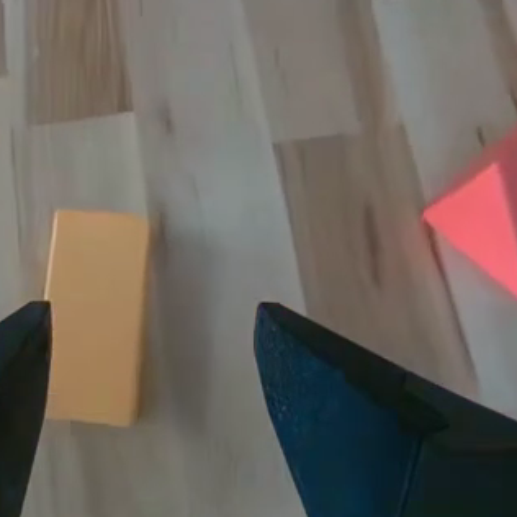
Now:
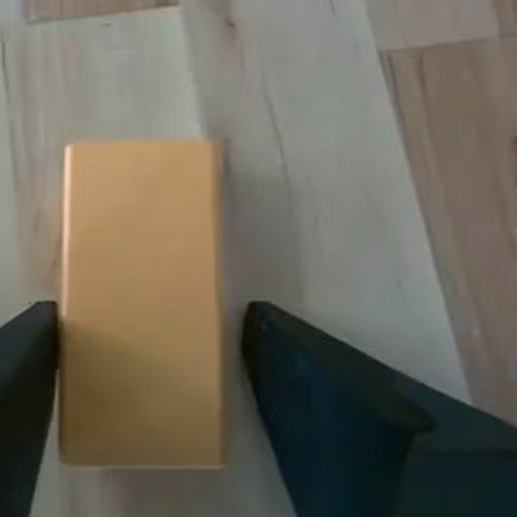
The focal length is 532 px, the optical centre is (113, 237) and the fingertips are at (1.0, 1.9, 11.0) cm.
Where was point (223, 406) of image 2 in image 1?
[138, 387]
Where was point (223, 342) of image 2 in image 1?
[145, 349]
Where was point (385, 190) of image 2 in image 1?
[272, 244]
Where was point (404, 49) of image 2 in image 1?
[291, 142]
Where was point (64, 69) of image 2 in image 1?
[54, 158]
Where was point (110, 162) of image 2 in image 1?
[77, 230]
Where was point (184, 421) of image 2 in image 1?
[110, 394]
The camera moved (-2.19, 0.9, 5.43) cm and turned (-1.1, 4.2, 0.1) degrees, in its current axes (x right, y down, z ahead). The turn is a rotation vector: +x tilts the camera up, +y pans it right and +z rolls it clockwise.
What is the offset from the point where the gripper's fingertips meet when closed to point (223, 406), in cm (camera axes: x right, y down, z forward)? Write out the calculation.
Match in image 1: (138, 387)
Lens distortion: small
With the camera's turn undone = (138, 387) rotated by (1.1, -4.2, -0.1) degrees = (99, 376)
Shift in x = 99 − 223 = -124 px
Pixels from centre = 99 − 113 = -14 px
Depth = (focal length × move right − pixels from centre × move ahead) ÷ shift = (532 × (-2.19) − (-14) × 5.43) ÷ (-124) = (-1165.08 − (-76.02)) ÷ (-124) = -1089.06 ÷ (-124) = 8.8 cm
Right of the camera = (x − centre x) × depth ÷ focal length = (223 − 113) × 8.8 ÷ 532 = 1.8 cm
Down from the camera = (y − centre y) × depth ÷ focal length = (406 − 237) × 8.8 ÷ 532 = 2.8 cm
From the fingertips = (right, down, depth) − fingertips = (1.8, 2.8, 8.8) − (1.0, 1.9, 11.0) = (0.8, 0.9, -2.2) cm
Would closing now pinch that exact spot? yes
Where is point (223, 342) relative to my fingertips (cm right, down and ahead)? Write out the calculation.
Match in image 1: (145, 349)
Lens distortion: small
With the camera's turn undone = (145, 349) rotated by (1.1, -4.2, -0.1) degrees = (106, 338)
Shift in x = 106 − 223 = -117 px
Pixels from centre = 106 − 113 = -7 px
Depth = (focal length × move right − pixels from centre × move ahead) ÷ shift = (532 × (-2.19) − (-7) × 5.43) ÷ (-117) = (-1165.08 − (-38.01)) ÷ (-117) = -1127.07 ÷ (-117) = 9.6 cm
Right of the camera = (x − centre x) × depth ÷ focal length = (223 − 113) × 9.6 ÷ 532 = 2.0 cm
Down from the camera = (y − centre y) × depth ÷ focal length = (342 − 237) × 9.6 ÷ 532 = 1.9 cm
From the fingertips = (right, down, depth) − fingertips = (2.0, 1.9, 9.6) − (1.0, 1.9, 11.0) = (1.0, 0.0, -1.4) cm
Would closing now pinch that exact spot? yes
